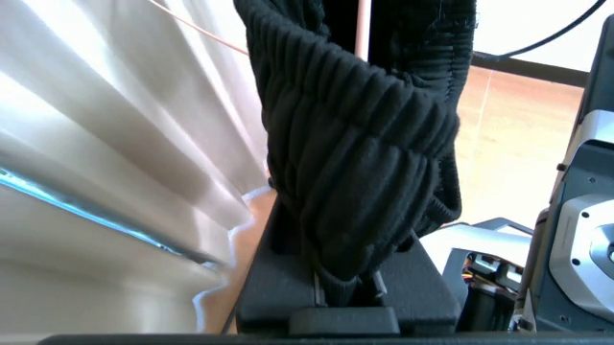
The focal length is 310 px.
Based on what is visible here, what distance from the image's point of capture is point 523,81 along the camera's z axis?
1489mm

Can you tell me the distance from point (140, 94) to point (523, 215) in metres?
1.365

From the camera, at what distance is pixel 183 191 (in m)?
0.958

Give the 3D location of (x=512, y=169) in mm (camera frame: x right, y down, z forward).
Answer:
(868, -16, 1303)

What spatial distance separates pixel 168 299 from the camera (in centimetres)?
106.6

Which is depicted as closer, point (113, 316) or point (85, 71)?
point (85, 71)

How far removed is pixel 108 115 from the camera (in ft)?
2.063

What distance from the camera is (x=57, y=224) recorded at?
0.585 meters

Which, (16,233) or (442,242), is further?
(442,242)

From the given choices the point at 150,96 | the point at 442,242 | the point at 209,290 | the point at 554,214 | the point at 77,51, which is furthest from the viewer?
the point at 209,290

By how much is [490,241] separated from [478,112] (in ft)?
2.416

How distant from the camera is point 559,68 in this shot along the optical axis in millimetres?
1387

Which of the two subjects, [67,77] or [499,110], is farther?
[499,110]

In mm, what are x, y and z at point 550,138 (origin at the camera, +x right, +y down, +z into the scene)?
(1050, -148, 1335)

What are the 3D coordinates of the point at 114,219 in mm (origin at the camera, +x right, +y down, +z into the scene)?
(-439, 108, 716)

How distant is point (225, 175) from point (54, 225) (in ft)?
2.086

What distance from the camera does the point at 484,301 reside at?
92.9 centimetres

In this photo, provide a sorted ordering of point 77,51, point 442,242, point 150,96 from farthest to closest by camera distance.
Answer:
point 442,242
point 150,96
point 77,51

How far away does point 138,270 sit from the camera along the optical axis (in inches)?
33.83

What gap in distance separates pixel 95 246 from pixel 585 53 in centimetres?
186.2

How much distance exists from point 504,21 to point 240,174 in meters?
1.308

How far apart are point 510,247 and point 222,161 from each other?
97.2cm

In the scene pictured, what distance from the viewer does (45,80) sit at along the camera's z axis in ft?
1.660
